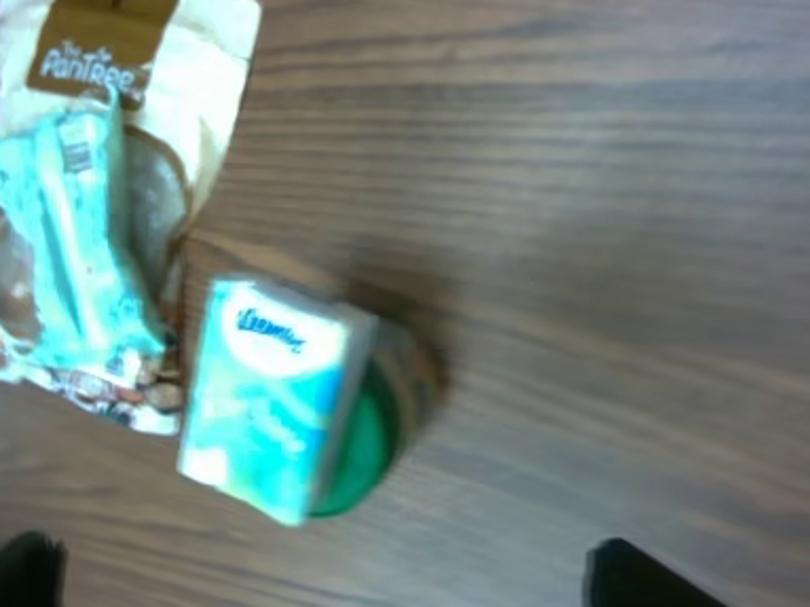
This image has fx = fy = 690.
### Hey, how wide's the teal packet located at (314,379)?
Best guess: 8.3 cm.

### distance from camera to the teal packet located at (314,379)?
It's roughly 21.9 cm from the lens.

